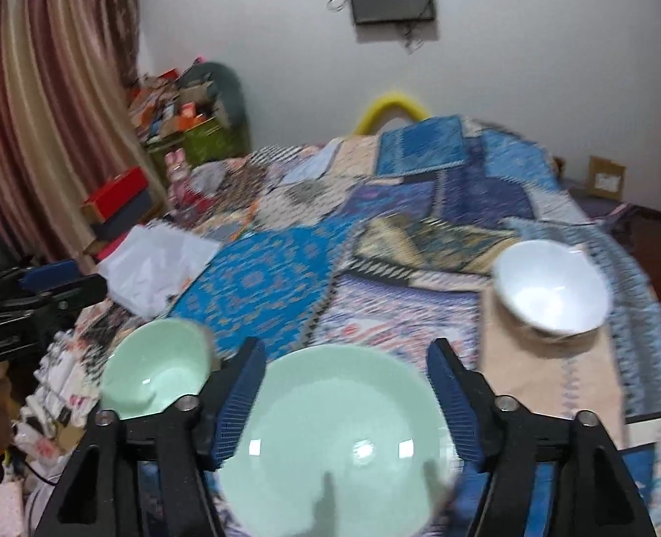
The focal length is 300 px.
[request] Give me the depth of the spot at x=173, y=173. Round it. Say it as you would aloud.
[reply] one hundred centimetres
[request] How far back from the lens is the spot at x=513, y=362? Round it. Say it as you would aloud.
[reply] twenty-four centimetres
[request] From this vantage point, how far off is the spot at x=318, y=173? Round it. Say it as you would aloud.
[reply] eighty centimetres
